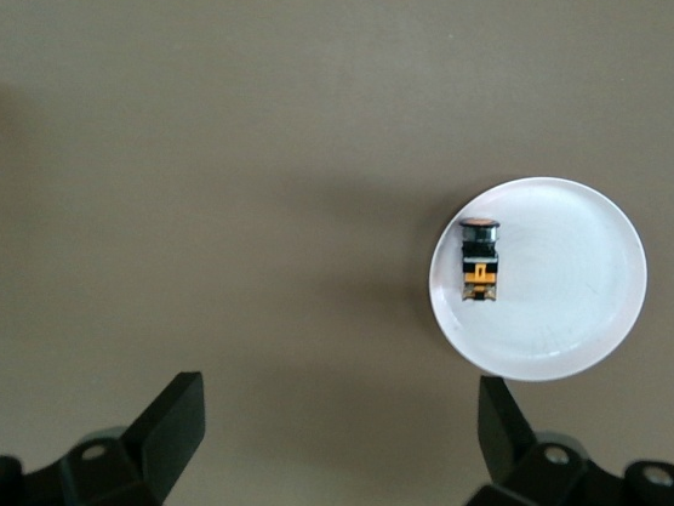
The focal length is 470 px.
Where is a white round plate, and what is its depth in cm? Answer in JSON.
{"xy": [571, 278], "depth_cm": 41.8}
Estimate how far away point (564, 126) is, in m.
0.401
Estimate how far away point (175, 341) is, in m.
0.468
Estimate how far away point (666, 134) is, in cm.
39.5
